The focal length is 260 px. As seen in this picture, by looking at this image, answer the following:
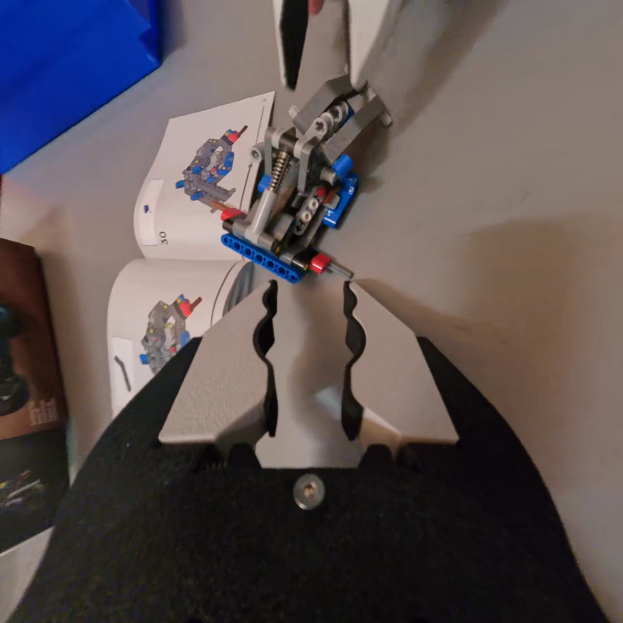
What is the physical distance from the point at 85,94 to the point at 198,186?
19.3cm

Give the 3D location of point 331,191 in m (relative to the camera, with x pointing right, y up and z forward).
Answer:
(0.011, 0.069, 0.149)

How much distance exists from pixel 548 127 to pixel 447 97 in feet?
0.183

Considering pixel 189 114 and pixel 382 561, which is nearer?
pixel 382 561

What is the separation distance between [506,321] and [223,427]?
13.7 centimetres

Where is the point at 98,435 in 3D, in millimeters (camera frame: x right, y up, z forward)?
(-172, -100, 211)

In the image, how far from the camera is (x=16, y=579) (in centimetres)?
21.9

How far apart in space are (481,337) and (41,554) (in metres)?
0.367

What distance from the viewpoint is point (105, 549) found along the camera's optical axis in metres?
0.043

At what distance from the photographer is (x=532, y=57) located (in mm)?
140

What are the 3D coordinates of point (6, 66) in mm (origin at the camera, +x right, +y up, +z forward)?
(-259, 208, 222)

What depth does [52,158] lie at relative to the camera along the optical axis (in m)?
0.292

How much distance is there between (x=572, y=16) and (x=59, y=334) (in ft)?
1.396

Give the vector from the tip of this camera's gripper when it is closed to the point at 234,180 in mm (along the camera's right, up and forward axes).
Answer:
(-55, 79, 33)

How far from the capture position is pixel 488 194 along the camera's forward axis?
13.9 cm

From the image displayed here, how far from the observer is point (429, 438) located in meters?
0.063

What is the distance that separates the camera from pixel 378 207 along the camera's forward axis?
0.521 ft

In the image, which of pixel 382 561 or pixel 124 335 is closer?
pixel 382 561

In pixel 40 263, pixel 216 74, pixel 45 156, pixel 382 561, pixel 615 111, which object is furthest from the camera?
pixel 45 156

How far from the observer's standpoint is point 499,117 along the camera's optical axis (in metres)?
0.142

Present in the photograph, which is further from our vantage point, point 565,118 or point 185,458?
point 565,118

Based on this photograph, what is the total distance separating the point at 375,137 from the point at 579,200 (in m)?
0.112

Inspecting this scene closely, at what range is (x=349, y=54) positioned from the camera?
106 millimetres

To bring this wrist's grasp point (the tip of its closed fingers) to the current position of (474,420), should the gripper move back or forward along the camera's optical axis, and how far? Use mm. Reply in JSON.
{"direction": "back", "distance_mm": 85}

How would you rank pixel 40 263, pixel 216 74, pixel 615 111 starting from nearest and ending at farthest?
pixel 615 111 → pixel 216 74 → pixel 40 263

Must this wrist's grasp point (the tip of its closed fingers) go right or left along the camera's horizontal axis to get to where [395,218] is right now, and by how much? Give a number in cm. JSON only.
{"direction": "right", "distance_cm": 4.9}

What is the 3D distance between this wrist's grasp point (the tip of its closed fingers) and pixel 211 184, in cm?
11.5
